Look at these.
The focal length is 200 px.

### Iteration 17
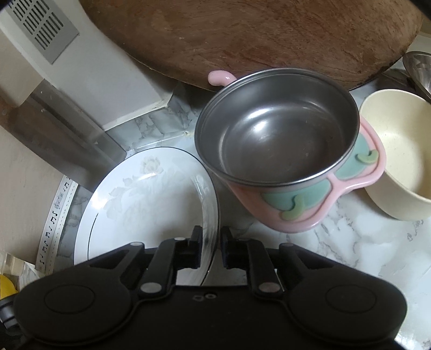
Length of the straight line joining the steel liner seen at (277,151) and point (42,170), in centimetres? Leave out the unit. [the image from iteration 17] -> 29.5
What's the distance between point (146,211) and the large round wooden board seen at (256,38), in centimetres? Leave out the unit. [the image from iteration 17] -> 23.0

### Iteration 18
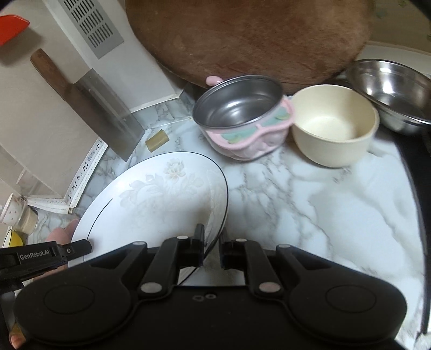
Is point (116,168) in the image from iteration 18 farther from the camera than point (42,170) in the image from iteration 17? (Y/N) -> Y
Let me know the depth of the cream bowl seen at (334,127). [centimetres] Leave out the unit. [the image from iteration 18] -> 24.2
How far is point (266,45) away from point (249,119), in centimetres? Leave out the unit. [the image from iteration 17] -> 8.3
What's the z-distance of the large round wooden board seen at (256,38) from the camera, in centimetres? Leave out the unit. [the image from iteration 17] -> 15.5
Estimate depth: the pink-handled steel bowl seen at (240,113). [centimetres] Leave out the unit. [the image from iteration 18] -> 29.1
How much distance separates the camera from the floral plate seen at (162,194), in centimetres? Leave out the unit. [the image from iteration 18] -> 22.4
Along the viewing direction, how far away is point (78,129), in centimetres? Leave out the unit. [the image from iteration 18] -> 31.1
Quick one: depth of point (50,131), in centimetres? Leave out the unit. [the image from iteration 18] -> 25.5
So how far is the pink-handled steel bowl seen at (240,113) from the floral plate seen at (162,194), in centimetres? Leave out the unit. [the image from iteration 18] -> 16.9
